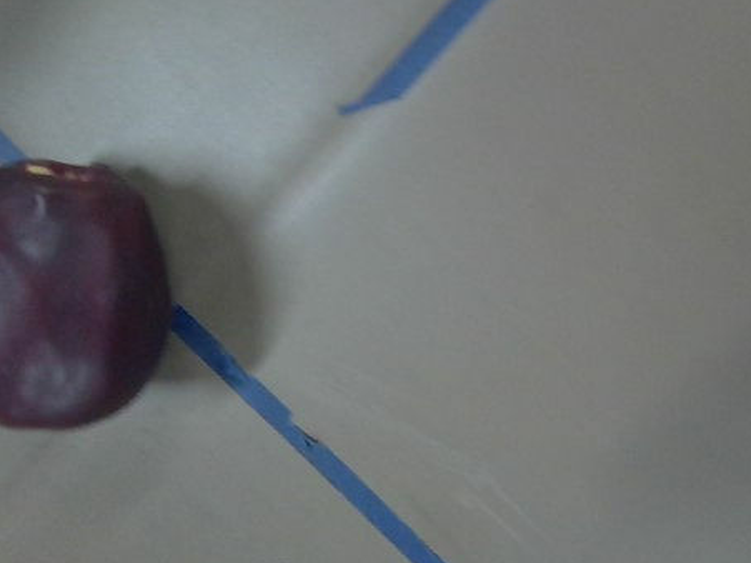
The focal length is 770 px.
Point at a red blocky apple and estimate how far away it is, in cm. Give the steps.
Position in the image: (52, 302)
Endpoints: (51, 162), (51, 427)
Apparent span = 427 − 162 = 265 px
Real span ≈ 8.2 cm
Depth = focal length × real span / apparent span = 770 × 8.2 / 265 = 23.8 cm
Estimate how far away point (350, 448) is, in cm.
29.2
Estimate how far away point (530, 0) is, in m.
0.253
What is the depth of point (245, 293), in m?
0.285
